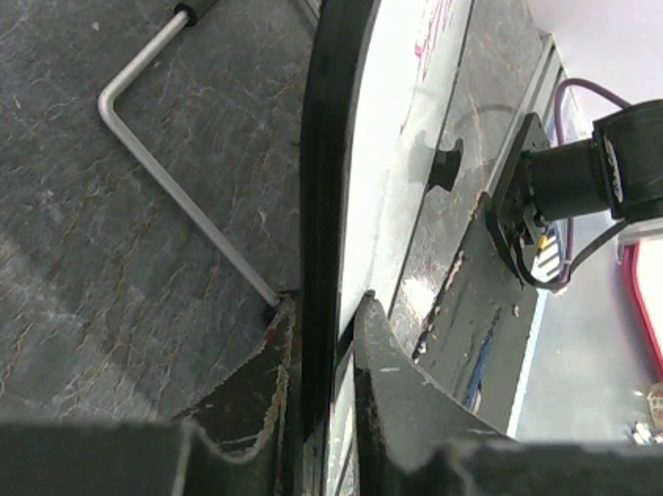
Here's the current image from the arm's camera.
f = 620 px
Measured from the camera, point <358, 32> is 83 millimetres away.
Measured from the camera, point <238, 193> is 252 millimetres away.
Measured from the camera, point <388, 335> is 130 millimetres away.
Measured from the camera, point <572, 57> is 754 millimetres away.
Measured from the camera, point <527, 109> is 612 millimetres away.
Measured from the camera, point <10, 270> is 172 millimetres away.
